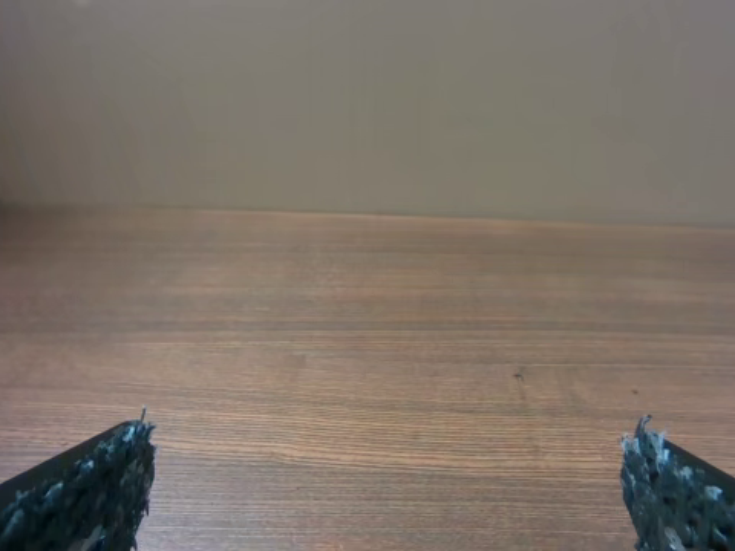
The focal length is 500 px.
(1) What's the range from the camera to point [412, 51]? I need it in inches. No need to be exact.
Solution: About 21 inches
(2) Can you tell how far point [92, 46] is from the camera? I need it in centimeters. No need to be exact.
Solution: About 57 centimeters
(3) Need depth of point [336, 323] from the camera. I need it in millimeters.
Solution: About 428 millimeters
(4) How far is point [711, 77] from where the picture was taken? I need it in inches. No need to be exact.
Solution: About 20 inches
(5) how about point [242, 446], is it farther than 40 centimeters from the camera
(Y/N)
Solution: N
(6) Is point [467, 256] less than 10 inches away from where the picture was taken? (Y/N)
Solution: N
